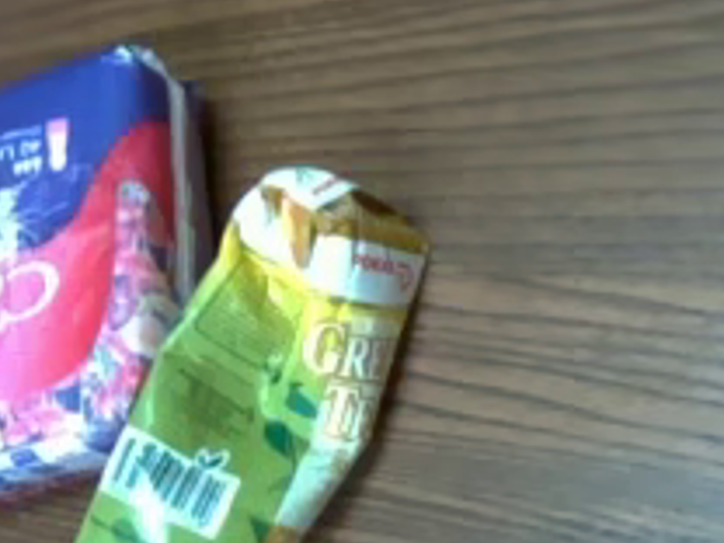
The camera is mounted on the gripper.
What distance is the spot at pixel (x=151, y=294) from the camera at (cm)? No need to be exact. 35 cm
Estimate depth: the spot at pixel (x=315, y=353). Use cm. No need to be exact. 34 cm
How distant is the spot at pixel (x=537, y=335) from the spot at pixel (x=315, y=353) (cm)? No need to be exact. 7 cm
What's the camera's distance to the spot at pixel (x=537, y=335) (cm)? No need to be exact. 34 cm
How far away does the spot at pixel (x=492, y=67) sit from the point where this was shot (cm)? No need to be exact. 37 cm
